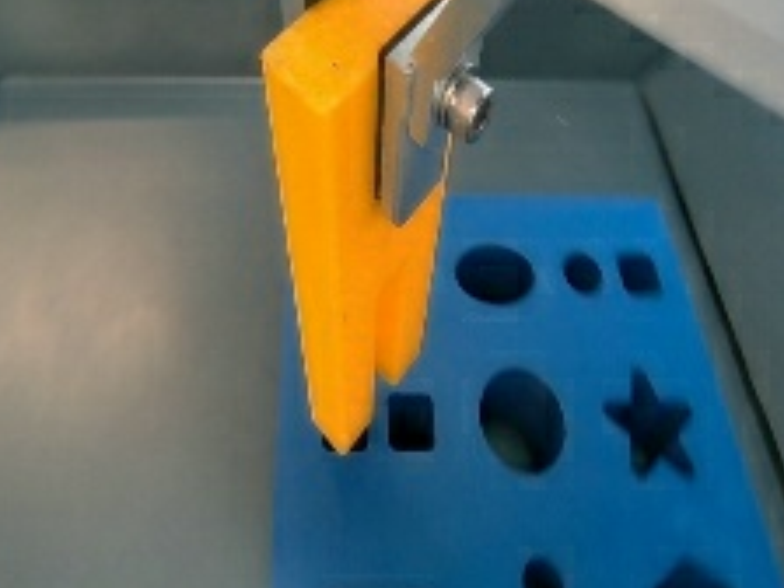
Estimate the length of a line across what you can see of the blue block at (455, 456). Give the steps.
Real size ~ 22.7 cm
Edges: (278, 456), (740, 456)
Size in pixels = 740 - 278 = 462 px
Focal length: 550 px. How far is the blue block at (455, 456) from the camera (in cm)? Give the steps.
Depth = focal length * real size / size in pixels = 550 * 22.7 / 462 = 27.0 cm
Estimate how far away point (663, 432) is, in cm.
28.0
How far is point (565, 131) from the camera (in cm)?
43.2
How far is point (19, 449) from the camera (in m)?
0.312
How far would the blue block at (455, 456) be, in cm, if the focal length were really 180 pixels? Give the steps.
Depth = focal length * real size / size in pixels = 180 * 22.7 / 462 = 8.8 cm
